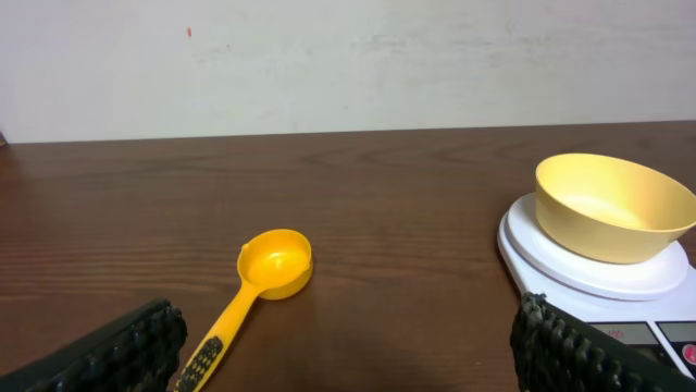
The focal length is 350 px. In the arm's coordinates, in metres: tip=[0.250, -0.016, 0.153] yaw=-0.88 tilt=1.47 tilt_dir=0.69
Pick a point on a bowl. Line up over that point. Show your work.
Bowl: pixel (614, 210)
Spot straight below the gripper: below the picture
Error right in the picture: about 0.245 m
Error up in the picture: about 0.207 m
Picture right, in the arm's axes = (cos(yaw), sin(yaw)) = (cos(-0.88), sin(-0.88)) = (0.637, -0.771)
Picture up, in the arm's axes = (-sin(yaw), cos(yaw)) = (0.771, 0.637)
Move = error right * picture right + error up * picture up = 0.245 * (0.637, -0.771) + 0.207 * (0.771, 0.637) = (0.316, -0.057) m
Target = tip + move = (0.250, -0.016) + (0.316, -0.057) = (0.566, -0.073) m
Distance to move = sqrt(0.316^2 + (-0.057)^2) = 0.321 m
Lined up already (within 0.02 m)? 0.321 >= 0.02, so no
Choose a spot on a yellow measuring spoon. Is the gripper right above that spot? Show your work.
Yellow measuring spoon: pixel (274, 262)
Spot straight below the gripper: below the picture
Error right in the picture: about -0.071 m
Error up in the picture: about 0.181 m
Picture right, in the arm's axes = (cos(yaw), sin(yaw)) = (cos(-0.88), sin(-0.88)) = (0.637, -0.771)
Picture up, in the arm's axes = (-sin(yaw), cos(yaw)) = (0.771, 0.637)
Move = error right * picture right + error up * picture up = -0.071 * (0.637, -0.771) + 0.181 * (0.771, 0.637) = (0.094, 0.170) m
Target = tip + move = (0.250, -0.016) + (0.094, 0.170) = (0.344, 0.154) m
Distance to move = sqrt(0.094^2 + 0.170^2) = 0.194 m
Lined up (within 0.02 m)? 0.194 >= 0.02, so no
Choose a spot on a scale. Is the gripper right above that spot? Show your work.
Scale: pixel (632, 298)
Spot straight below the gripper: below the picture
Error right in the picture: about 0.214 m
Error up in the picture: about 0.123 m
Picture right, in the arm's axes = (cos(yaw), sin(yaw)) = (cos(-0.88), sin(-0.88)) = (0.637, -0.771)
Picture up, in the arm's axes = (-sin(yaw), cos(yaw)) = (0.771, 0.637)
Move = error right * picture right + error up * picture up = 0.214 * (0.637, -0.771) + 0.123 * (0.771, 0.637) = (0.231, -0.087) m
Target = tip + move = (0.250, -0.016) + (0.231, -0.087) = (0.481, -0.103) m
Distance to move = sqrt(0.231^2 + (-0.087)^2) = 0.247 m
Lined up (within 0.02 m)? 0.247 >= 0.02, so no
